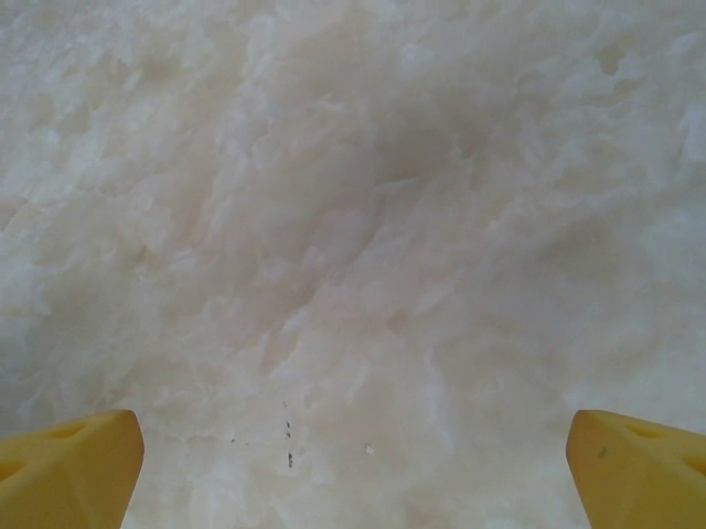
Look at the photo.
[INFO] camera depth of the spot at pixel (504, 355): 181mm.
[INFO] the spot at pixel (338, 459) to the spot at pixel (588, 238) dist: 145mm.
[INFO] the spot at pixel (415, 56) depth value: 225mm.
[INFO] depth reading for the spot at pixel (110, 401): 251mm.
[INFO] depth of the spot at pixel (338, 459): 197mm.
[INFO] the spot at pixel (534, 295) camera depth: 181mm.
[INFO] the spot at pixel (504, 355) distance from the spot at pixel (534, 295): 28mm.
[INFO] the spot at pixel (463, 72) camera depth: 214mm.
